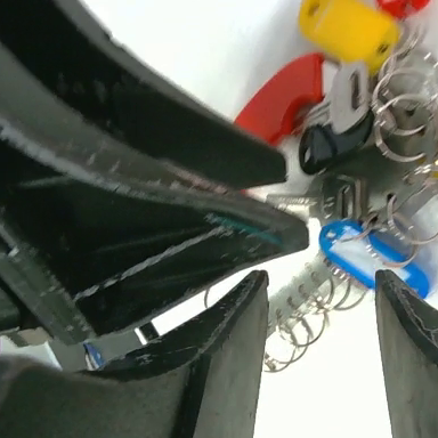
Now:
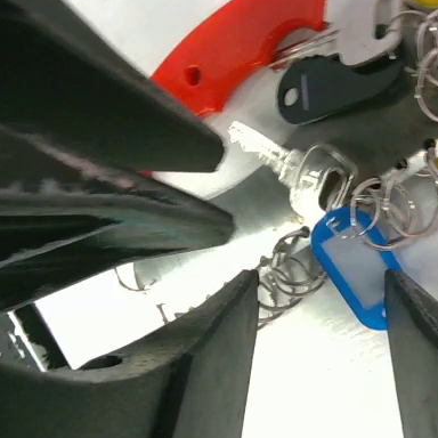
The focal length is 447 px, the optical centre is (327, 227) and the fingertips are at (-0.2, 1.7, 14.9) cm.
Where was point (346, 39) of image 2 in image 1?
[334, 111]
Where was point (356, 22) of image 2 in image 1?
[339, 97]
